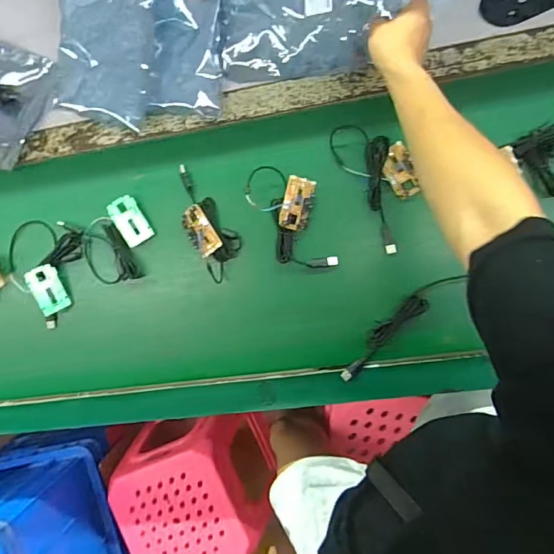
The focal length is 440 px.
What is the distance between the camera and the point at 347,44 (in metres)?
0.64

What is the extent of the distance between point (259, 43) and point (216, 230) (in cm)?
29.9

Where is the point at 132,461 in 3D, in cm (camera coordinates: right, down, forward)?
(-36.2, 45.6, 108.7)

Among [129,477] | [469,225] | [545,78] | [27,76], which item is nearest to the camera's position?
[469,225]

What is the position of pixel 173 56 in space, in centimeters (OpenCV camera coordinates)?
(-16.4, -34.9, 66.3)

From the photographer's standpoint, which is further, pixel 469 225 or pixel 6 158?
pixel 6 158

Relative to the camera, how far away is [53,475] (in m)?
1.06

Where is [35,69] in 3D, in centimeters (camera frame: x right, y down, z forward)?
(-41.8, -35.8, 71.5)

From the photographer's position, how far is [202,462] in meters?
1.04

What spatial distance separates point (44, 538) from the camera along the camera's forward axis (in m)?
0.94

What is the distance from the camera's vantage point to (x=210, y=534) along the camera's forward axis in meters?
1.05

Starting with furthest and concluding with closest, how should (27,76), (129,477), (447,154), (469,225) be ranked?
(129,477) → (27,76) → (447,154) → (469,225)

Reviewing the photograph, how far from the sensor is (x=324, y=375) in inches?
27.81

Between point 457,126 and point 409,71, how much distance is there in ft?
0.32

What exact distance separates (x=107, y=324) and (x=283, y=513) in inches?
19.83

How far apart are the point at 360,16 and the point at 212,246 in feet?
1.32

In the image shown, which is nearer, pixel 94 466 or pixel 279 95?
pixel 279 95

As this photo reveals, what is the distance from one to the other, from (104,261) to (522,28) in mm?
755

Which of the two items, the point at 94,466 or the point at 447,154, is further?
the point at 94,466

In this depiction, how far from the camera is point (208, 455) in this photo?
1.04m

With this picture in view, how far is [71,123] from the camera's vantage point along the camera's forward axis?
712 mm

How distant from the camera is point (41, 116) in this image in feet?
2.34

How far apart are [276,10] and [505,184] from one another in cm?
47.8
